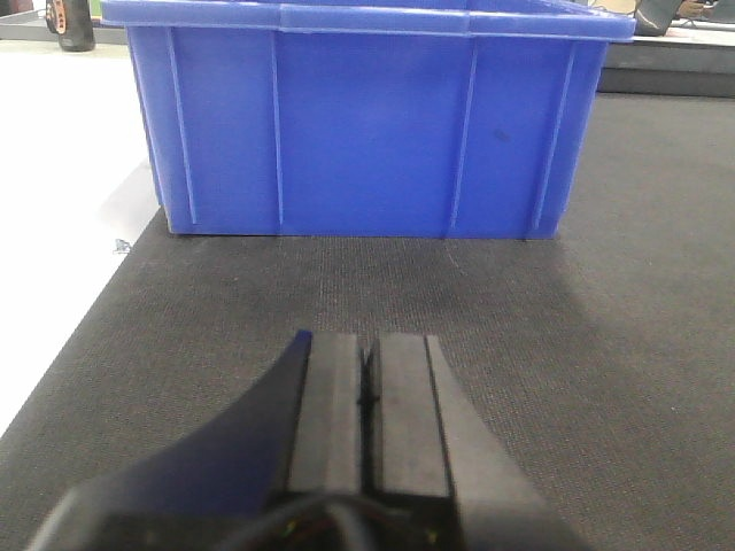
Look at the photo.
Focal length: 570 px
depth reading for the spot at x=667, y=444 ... 272 millimetres
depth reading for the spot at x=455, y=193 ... 434 millimetres
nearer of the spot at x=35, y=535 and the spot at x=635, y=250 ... The spot at x=35, y=535
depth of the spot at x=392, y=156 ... 418 millimetres
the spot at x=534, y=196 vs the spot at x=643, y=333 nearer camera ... The spot at x=643, y=333
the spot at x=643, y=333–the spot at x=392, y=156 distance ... 204 millimetres
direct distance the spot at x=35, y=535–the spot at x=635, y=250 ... 434 millimetres
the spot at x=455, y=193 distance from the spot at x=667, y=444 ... 224 millimetres
